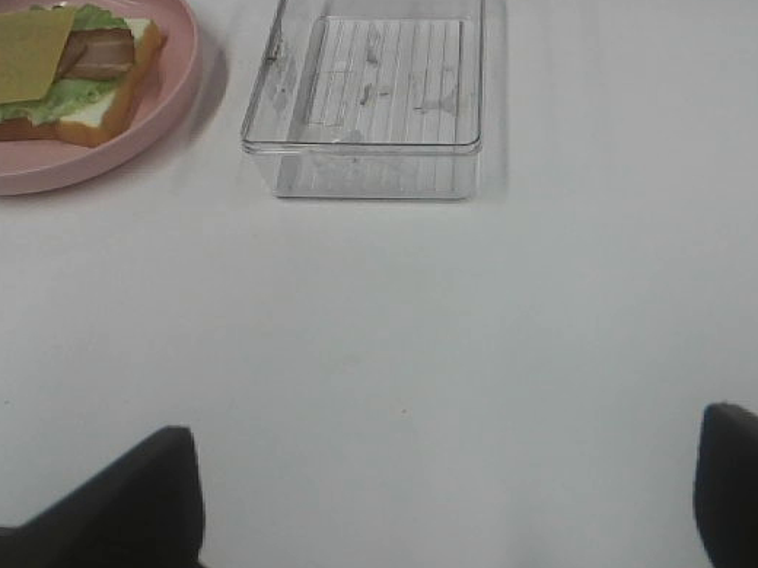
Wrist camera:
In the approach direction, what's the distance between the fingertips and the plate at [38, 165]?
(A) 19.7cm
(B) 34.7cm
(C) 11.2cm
B
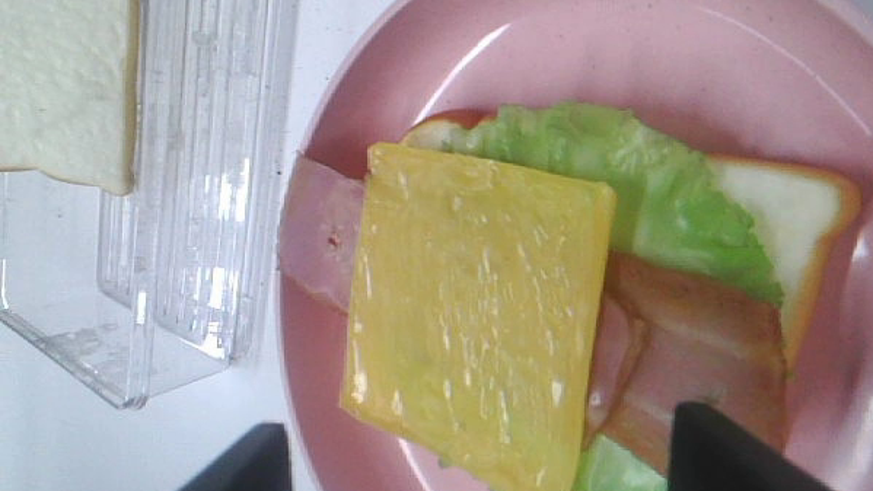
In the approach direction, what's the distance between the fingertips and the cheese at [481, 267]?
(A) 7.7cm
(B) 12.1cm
A
